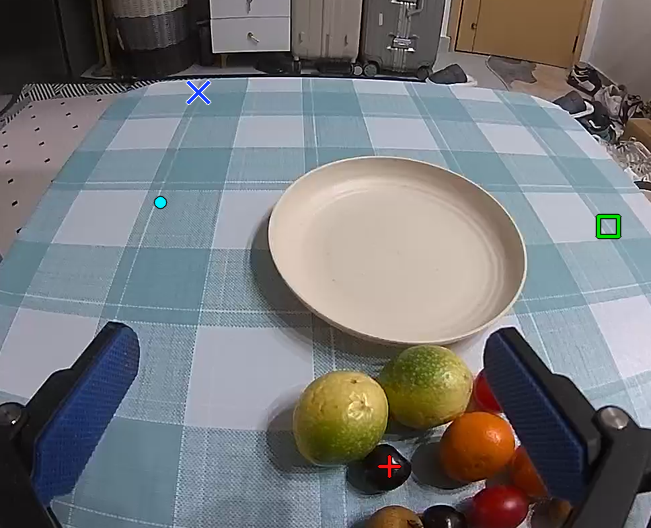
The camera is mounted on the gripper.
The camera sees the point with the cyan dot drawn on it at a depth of 35 centimeters.
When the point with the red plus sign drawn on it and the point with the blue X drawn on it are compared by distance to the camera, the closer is the point with the red plus sign drawn on it.
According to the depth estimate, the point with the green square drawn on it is 36 centimeters from the camera.
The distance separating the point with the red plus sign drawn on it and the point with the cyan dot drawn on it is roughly 29 centimeters.
